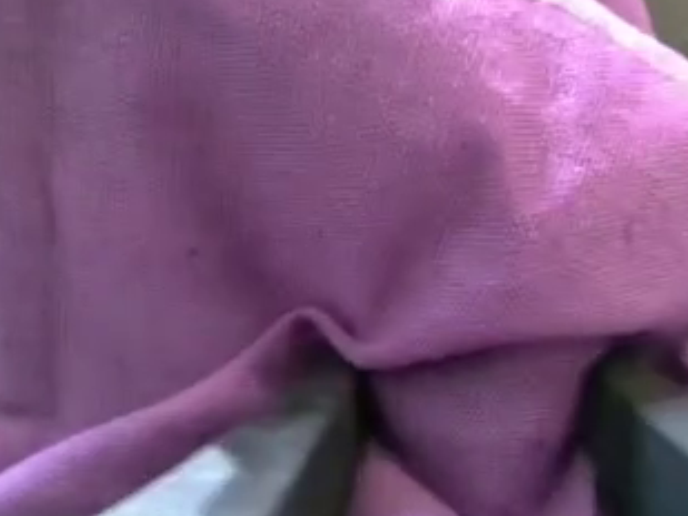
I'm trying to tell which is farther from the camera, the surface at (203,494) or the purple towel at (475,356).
The purple towel at (475,356)
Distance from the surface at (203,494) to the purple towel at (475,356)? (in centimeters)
3.8 centimeters
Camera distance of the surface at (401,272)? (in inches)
3.4 inches
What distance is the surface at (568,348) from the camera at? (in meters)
0.086 meters
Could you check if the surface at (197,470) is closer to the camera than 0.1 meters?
Yes
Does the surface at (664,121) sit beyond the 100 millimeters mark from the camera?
No
